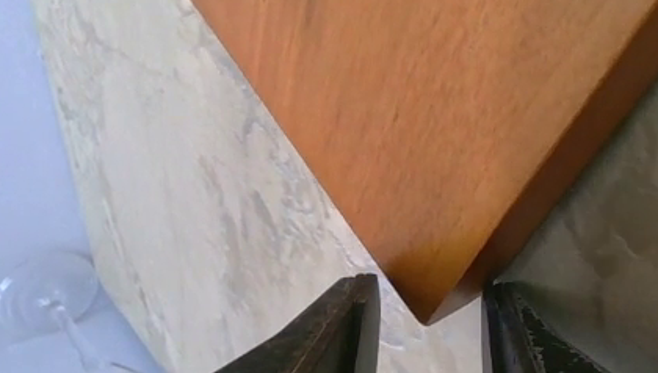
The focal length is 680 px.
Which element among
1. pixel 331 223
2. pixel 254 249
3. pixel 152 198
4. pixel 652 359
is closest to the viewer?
pixel 652 359

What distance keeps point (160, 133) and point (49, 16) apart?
5.68 inches

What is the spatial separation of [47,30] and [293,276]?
0.26 m

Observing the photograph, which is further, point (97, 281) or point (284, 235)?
point (97, 281)

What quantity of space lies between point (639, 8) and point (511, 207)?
0.04m

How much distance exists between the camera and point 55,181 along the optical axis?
1.634ft

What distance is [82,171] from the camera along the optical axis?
46.6 centimetres

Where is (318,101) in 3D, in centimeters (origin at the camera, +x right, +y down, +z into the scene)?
(-0.2, -1.9, 15.1)

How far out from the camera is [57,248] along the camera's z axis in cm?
52.1

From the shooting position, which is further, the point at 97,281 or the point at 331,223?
the point at 97,281

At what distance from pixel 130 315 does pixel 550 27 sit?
0.44 m

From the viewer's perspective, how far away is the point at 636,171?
0.355 ft

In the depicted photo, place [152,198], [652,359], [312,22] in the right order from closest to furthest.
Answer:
[652,359], [312,22], [152,198]

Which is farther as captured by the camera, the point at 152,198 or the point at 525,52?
the point at 152,198

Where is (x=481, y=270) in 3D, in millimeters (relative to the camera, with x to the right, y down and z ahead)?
(30, 17, 132)

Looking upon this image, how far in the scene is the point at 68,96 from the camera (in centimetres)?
43.2

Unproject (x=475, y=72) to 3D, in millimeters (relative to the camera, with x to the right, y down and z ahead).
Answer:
(24, -19, 108)

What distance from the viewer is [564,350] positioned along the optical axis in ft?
0.31

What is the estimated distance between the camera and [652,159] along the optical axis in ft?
0.34

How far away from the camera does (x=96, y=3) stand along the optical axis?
0.33 metres

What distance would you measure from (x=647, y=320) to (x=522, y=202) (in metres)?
0.03

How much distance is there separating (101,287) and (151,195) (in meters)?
0.22

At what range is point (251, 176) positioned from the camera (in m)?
0.24
